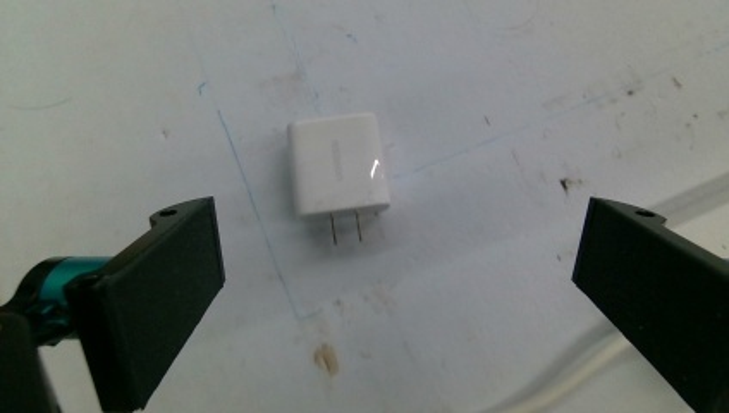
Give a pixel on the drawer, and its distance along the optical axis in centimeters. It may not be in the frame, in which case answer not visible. not visible
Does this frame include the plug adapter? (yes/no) yes
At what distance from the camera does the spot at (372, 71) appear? 22.3 cm
